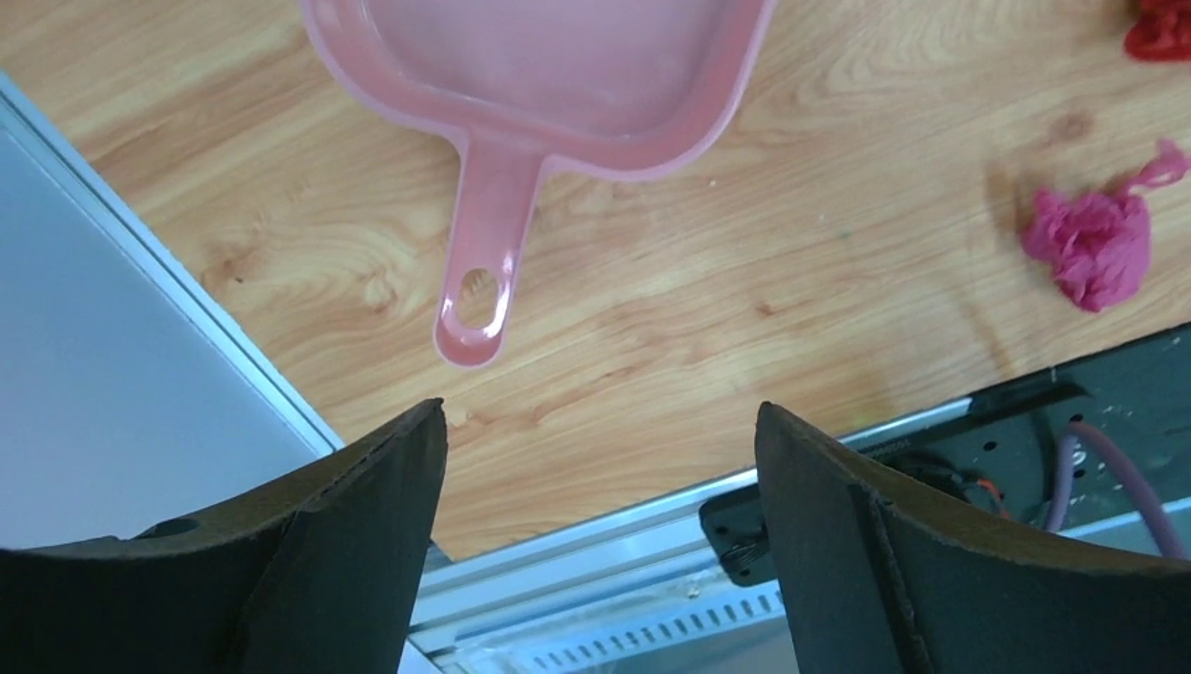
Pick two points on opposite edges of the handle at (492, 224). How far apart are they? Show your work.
Real size ≈ 8.1 cm
Opposite edges: (472, 366), (504, 143)
Apparent size = √((504 - 472)² + (366 - 143)²) = 225 px
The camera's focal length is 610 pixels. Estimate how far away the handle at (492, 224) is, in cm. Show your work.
Distance = focal length × real size / apparent size = 610 × 8.1 / 225 = 22.0 cm
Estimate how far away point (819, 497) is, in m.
0.105
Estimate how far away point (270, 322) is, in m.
0.268
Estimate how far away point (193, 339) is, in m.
0.299
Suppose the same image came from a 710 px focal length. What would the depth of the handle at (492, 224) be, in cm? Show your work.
Distance = focal length × real size / apparent size = 710 × 8.1 / 225 = 25.6 cm
